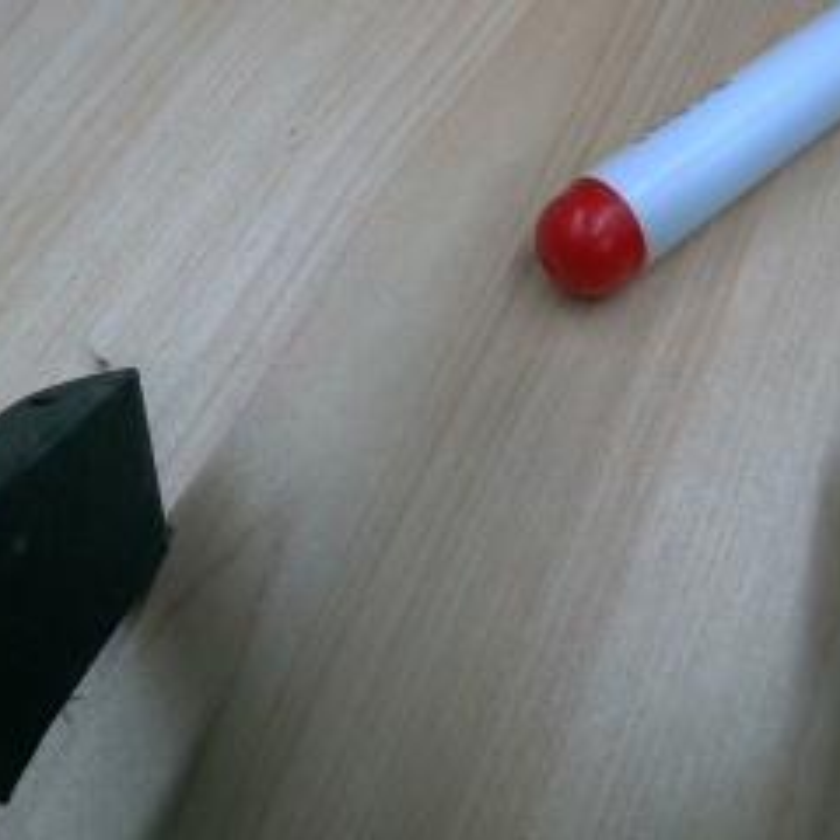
the red cap at x=589, y=236 width (inches) = 0.5
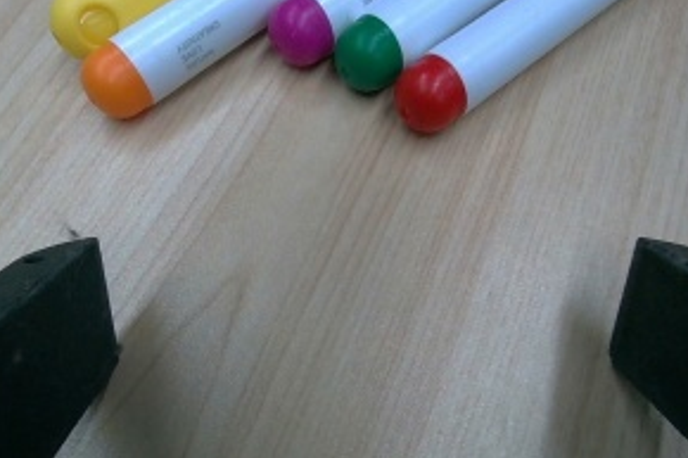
the green-capped marker at x=368, y=51 width (inches) = 0.6
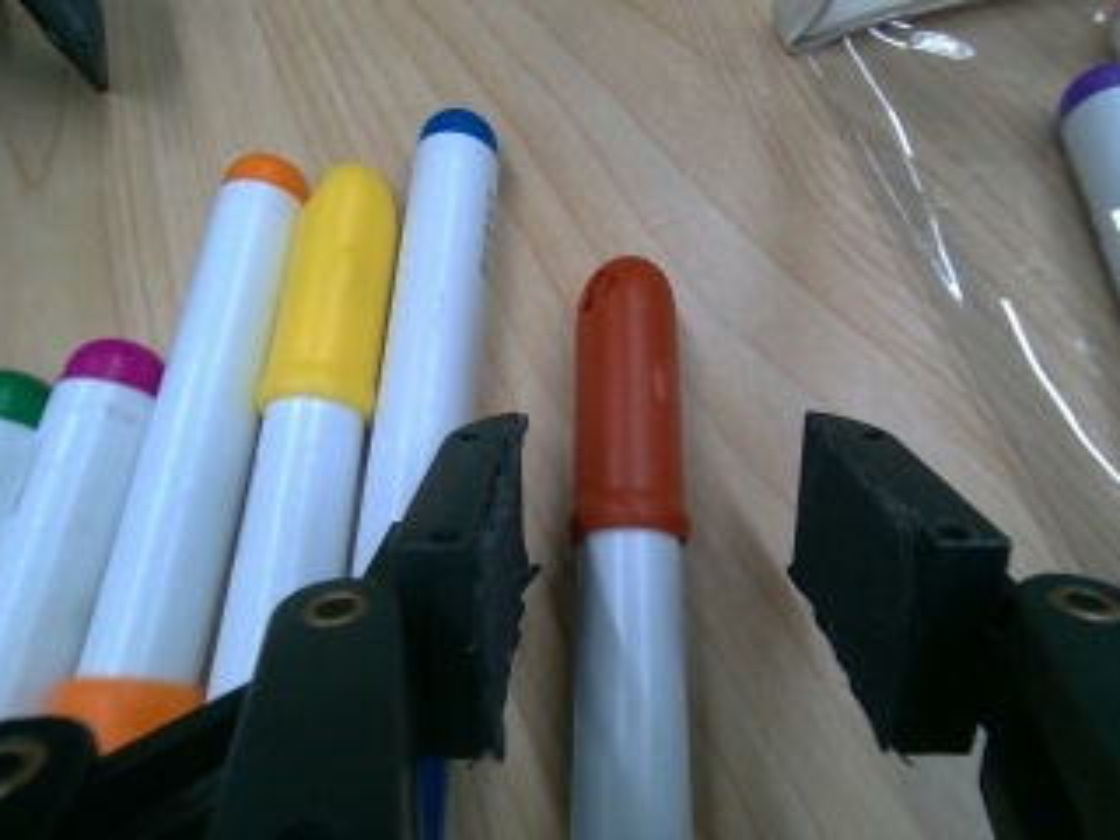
the orange-red cap at x=628, y=428 width (inches) = 0.6
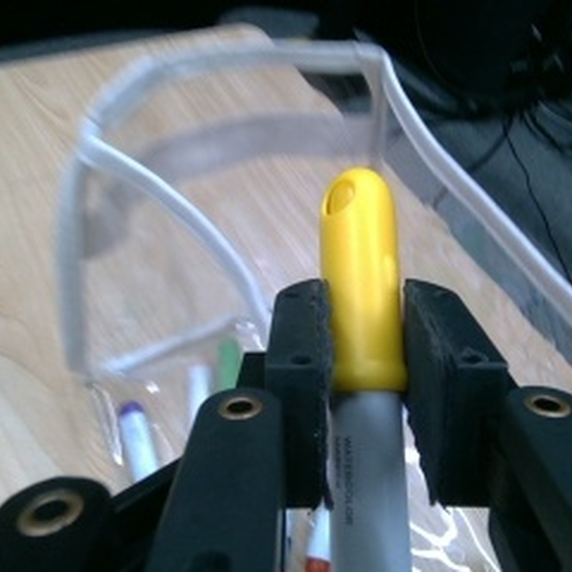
the yellow-capped marker at x=358, y=208 width (inches) = 0.6
